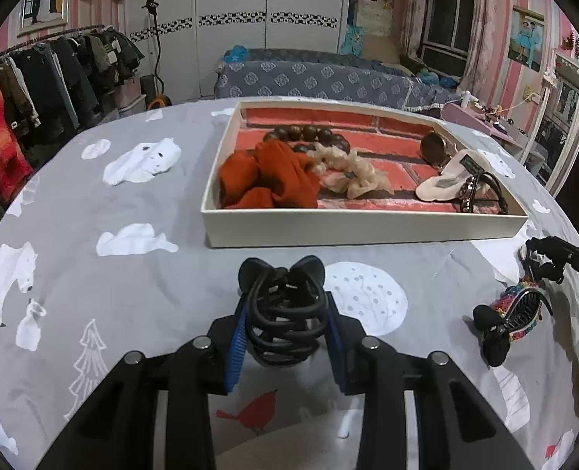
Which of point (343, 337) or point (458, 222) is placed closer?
point (343, 337)

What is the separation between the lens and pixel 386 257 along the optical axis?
0.531ft

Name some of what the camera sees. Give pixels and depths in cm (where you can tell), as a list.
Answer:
- brown bead bracelet [312, 134]
- cream scrunchie [350, 169]: 18.0 cm
- bed [315, 80]: 120.8 cm
- orange scrunchie [273, 176]: 14.6 cm
- white tray [362, 226]: 15.2 cm
- watch [471, 192]: 18.8 cm

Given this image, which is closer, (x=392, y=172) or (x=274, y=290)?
(x=274, y=290)

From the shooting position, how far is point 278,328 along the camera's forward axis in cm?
8.7

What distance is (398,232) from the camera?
161 mm

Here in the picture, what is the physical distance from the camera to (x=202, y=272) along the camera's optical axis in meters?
0.146

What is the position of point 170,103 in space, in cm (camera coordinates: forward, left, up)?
(240.0, 150.7, 168.5)

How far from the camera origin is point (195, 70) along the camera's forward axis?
95.35 inches

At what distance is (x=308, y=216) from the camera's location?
142 mm

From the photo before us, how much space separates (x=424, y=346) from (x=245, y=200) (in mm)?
148

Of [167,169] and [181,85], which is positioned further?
[181,85]

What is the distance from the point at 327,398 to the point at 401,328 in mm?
62

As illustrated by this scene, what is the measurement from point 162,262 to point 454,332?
0.206 metres

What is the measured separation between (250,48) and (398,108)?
2.258m

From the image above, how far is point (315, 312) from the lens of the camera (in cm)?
9.1

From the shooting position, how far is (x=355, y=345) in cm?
7.4

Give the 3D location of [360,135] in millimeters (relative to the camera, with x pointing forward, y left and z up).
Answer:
(301, -99, 139)
